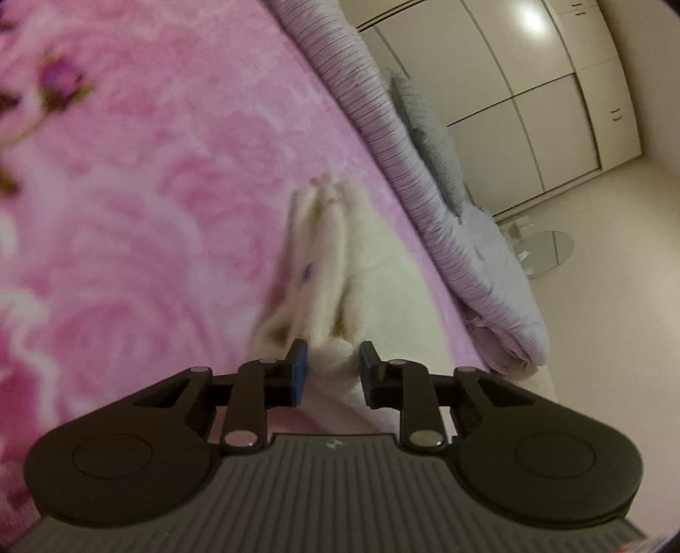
Input: If you stretched a string from the pink rose blanket near 149,213 straight to the cream fleece garment near 323,272, how long would it be?
Output: 109 millimetres
Input: Estimate the distance from the camera to the surface at 319,160.
Output: 395 millimetres
Input: Determine the additional camera distance of the pink rose blanket near 149,213 over the surface at 86,313.
Output: 43 millimetres
Input: Estimate how far from the lens the cream fleece garment near 323,272 is.
Output: 198 millimetres
Input: How far is the surface at 119,68 from me, looking through this camera?
Output: 127 millimetres
Input: How far off is the surface at 258,41 from whoever took this picture?
Output: 366 millimetres
